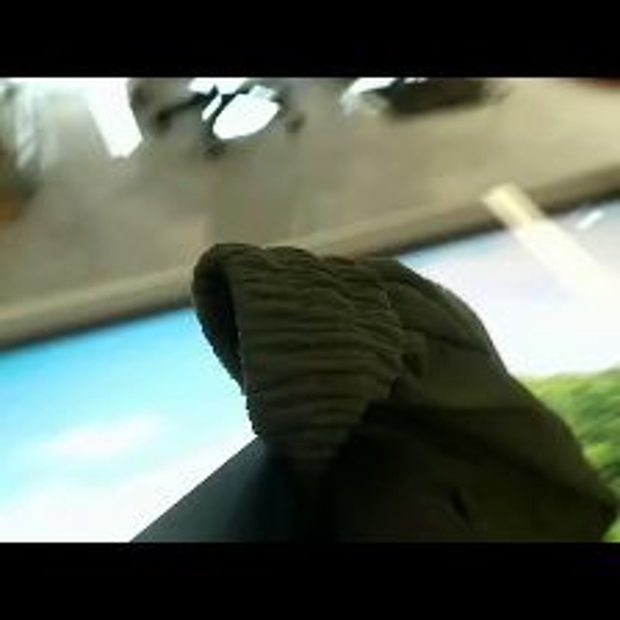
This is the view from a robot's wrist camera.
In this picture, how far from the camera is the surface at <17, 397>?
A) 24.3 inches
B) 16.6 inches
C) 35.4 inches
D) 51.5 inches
C) 35.4 inches
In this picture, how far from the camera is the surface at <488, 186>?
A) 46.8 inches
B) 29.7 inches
A) 46.8 inches
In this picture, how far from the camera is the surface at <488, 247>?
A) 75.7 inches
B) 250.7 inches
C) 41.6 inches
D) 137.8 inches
C) 41.6 inches
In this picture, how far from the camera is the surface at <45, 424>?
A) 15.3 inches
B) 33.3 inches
B) 33.3 inches
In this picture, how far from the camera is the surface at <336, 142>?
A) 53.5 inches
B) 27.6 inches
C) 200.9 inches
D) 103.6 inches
A) 53.5 inches
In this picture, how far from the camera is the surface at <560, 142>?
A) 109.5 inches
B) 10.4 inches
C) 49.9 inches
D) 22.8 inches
C) 49.9 inches
